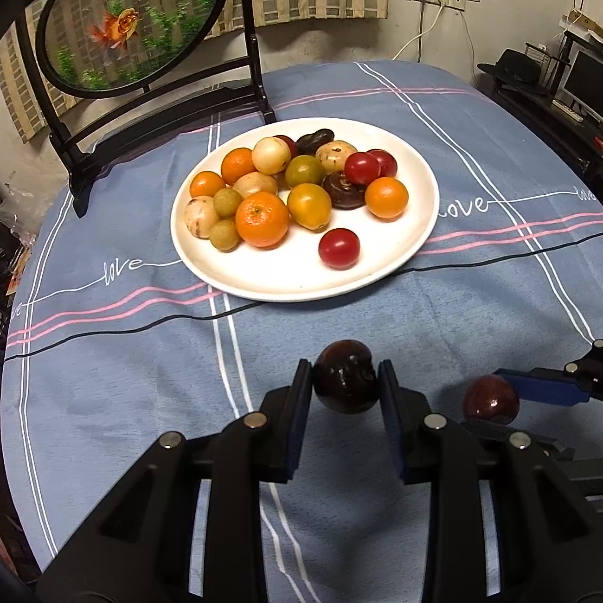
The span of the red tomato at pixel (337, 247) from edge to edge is 3.1 cm.
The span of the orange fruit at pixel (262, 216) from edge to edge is 4.4 cm.
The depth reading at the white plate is 22.9 cm.
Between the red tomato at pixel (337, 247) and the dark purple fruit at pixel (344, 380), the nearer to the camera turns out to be the dark purple fruit.
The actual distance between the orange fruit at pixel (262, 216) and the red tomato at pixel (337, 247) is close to 6.5 cm.
